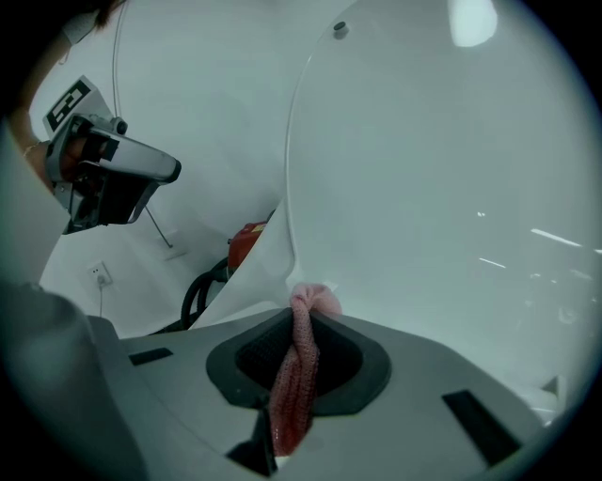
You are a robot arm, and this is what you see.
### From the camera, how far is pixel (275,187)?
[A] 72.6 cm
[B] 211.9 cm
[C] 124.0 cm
A

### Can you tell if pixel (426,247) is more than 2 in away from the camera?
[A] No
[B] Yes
B

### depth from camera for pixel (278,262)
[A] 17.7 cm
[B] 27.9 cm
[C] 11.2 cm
A

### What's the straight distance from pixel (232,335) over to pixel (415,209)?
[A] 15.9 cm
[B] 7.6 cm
A

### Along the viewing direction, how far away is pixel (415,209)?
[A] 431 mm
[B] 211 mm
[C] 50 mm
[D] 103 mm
D

